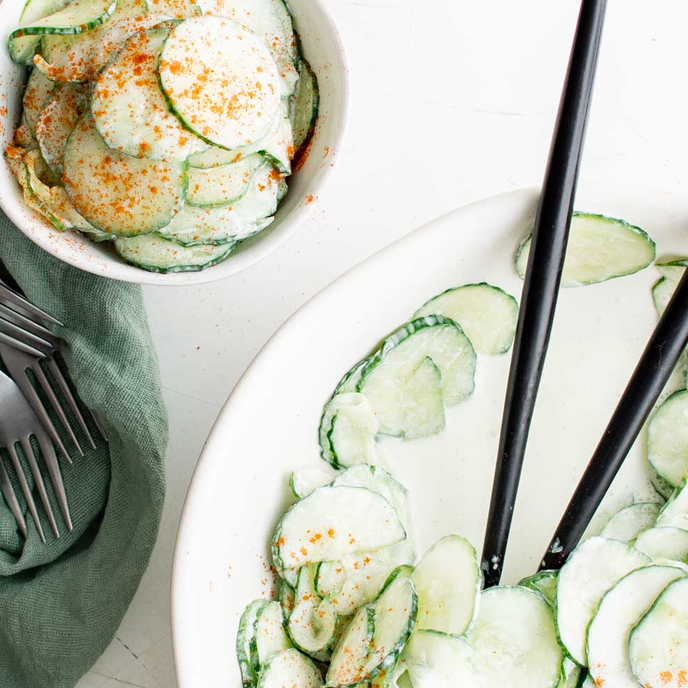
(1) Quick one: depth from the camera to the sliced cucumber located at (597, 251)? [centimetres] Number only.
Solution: 54.8
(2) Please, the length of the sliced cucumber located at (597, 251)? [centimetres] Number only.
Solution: 4.5
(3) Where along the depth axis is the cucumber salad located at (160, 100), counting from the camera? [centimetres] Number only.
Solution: 51.3
